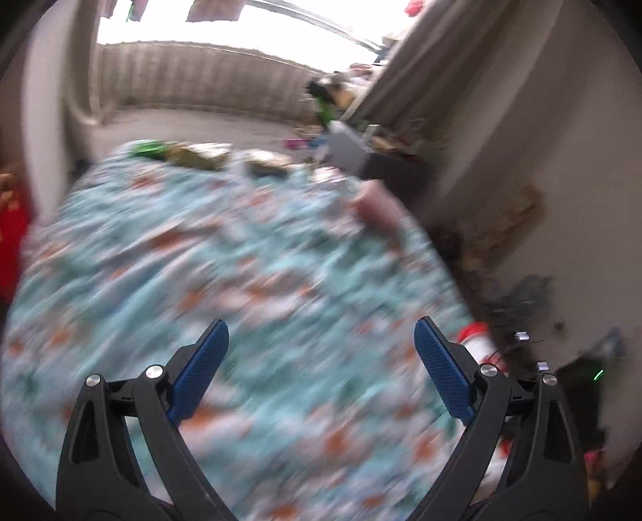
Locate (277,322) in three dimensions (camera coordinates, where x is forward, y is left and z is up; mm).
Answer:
(209, 40, -58)

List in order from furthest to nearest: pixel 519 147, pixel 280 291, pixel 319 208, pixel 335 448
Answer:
pixel 519 147 → pixel 319 208 → pixel 280 291 → pixel 335 448

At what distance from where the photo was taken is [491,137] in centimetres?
110.3

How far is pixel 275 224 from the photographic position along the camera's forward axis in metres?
0.292

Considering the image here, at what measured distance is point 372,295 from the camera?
0.281 m

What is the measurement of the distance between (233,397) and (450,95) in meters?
1.771

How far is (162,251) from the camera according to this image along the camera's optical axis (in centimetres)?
19.7

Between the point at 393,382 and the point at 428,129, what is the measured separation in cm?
159.1

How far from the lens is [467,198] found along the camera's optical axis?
1.517 meters

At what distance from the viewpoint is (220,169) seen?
322mm

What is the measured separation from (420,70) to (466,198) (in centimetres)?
94.5

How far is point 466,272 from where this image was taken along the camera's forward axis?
1482 mm

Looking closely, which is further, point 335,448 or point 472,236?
point 472,236

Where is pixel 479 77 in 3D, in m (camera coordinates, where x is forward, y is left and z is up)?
(1.030, -1.015, 1.155)

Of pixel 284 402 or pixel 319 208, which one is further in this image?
pixel 319 208

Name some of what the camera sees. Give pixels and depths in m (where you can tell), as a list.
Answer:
- stained wall (562, 200)
- bedspread (240, 273): 0.225 m
- green packet (148, 148): 0.289 m
- grey box (349, 144): 1.141 m

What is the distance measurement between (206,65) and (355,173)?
5.224 ft

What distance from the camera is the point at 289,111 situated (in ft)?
6.709
